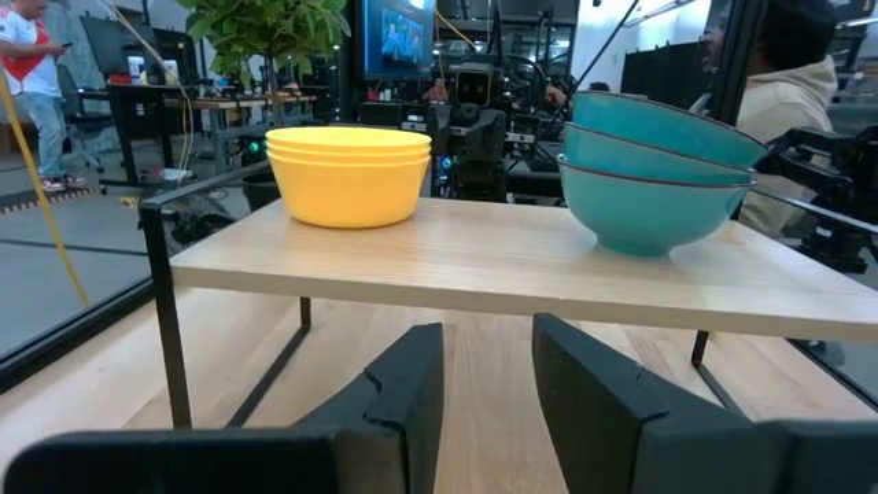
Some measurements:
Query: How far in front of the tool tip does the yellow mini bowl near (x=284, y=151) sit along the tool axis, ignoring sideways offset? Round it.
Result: around 19cm
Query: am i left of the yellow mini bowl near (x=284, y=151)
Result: no
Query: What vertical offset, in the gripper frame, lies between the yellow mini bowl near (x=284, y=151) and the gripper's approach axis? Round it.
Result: 2cm up
